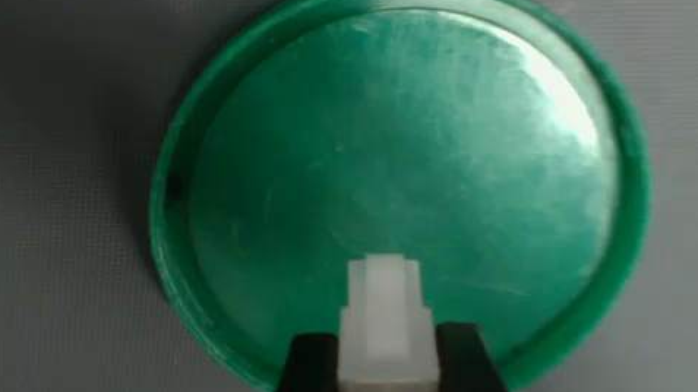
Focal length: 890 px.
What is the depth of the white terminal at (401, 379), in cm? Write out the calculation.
Actual span: about 1.1 cm
Endpoints: (338, 379), (438, 379)
Span in pixels = 438 - 338 = 100 px
Distance from the camera = focal length * actual span / span in pixels = 890 * 1.1 / 100 = 9.8 cm
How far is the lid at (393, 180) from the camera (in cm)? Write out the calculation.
Actual span: about 8.4 cm
Endpoints: (152, 182), (645, 179)
Span in pixels = sqrt((645 - 152)^2 + (182 - 179)^2) = 493 px
Distance from the camera = focal length * actual span / span in pixels = 890 * 8.4 / 493 = 15.2 cm
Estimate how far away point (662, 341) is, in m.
0.18
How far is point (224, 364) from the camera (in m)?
0.16
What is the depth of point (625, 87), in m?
0.15
